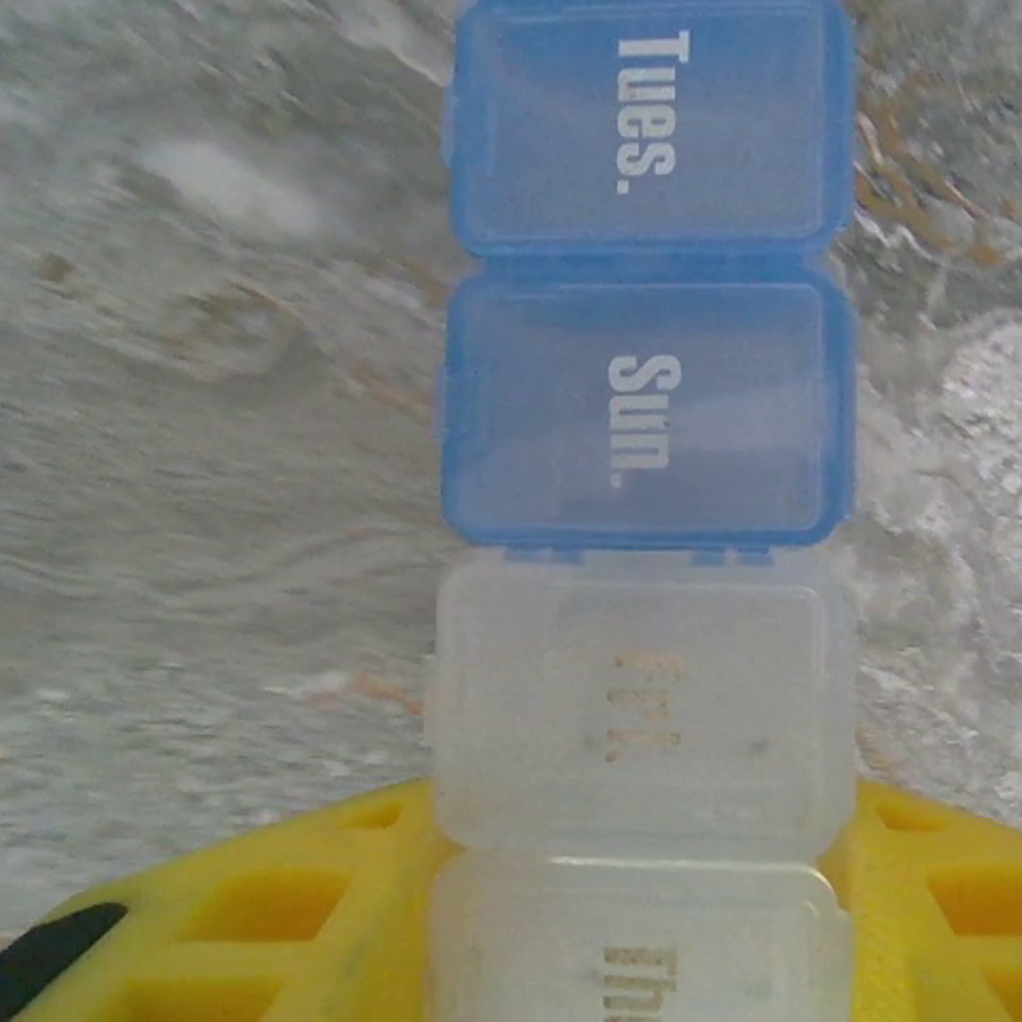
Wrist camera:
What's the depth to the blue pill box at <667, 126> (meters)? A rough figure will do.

About 0.08 meters.

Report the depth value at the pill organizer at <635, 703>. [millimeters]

About 76 millimeters.

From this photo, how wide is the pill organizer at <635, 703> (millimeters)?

About 27 millimeters.

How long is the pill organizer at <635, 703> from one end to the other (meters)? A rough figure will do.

About 0.04 meters.

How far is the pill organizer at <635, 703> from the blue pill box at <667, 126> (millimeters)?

About 53 millimeters.

